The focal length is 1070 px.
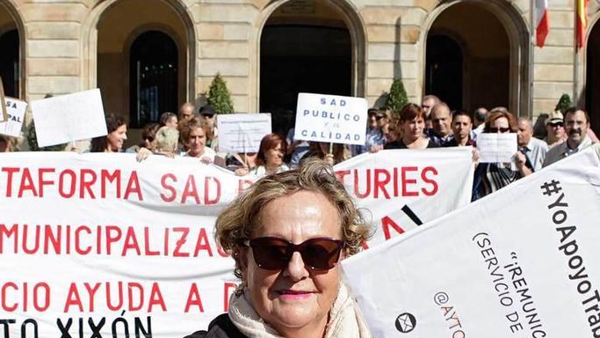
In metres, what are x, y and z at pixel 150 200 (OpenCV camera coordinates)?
(-1.16, 0.24, 8.32)

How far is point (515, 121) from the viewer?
9.98 m

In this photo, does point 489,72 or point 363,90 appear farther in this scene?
point 489,72

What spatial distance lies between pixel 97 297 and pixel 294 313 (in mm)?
5944

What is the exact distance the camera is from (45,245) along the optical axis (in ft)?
26.8

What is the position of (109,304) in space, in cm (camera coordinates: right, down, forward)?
(-144, 103, 813)

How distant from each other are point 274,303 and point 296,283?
66 mm

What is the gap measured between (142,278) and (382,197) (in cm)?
197

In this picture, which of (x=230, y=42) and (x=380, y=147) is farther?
(x=230, y=42)

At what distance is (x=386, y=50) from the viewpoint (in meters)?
20.5

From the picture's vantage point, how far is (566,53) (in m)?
20.6

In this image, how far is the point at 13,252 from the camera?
321 inches

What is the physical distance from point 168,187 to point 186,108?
585 cm

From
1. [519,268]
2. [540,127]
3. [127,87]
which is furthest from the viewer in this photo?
[127,87]

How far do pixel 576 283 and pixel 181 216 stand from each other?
5.26m

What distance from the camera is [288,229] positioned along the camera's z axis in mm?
2420

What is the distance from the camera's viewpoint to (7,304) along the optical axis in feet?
26.5

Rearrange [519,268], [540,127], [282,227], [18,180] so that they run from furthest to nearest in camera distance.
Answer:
[540,127] → [18,180] → [519,268] → [282,227]

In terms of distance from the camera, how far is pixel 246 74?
20495 mm

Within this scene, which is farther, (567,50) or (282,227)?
(567,50)

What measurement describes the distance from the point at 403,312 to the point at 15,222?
206 inches

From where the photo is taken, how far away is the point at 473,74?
2439 cm

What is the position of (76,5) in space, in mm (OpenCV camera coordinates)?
(-4225, -3087, 20441)
